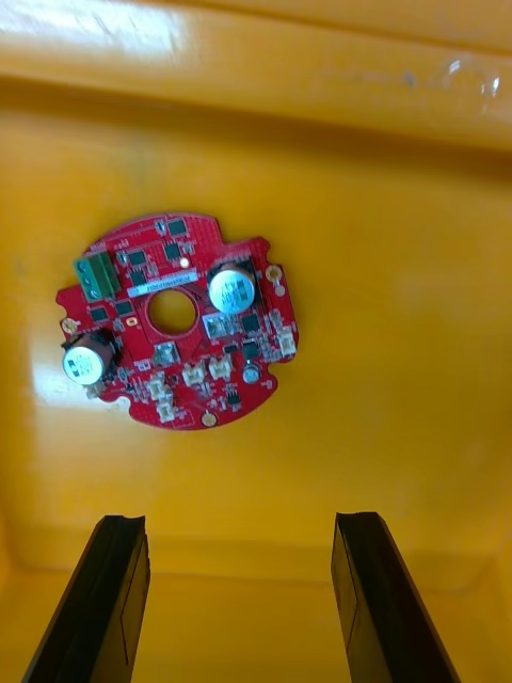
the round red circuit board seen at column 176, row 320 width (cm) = 9.1
